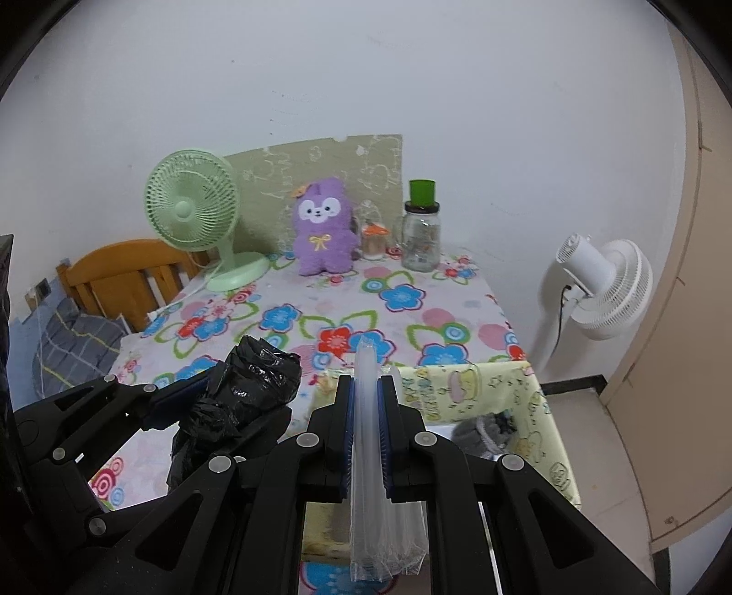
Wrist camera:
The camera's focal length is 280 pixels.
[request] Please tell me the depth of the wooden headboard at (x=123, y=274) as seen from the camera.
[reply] Roughly 72.7cm.
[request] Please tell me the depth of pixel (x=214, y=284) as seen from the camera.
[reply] Roughly 58.6cm.
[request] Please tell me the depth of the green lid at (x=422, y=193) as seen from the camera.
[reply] Roughly 49.8cm.
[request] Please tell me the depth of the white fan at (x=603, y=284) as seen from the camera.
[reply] Roughly 50.6cm.
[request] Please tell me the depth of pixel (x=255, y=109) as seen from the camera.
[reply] Roughly 50.4cm.
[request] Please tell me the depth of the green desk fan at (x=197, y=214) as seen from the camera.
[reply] Roughly 44.1cm.
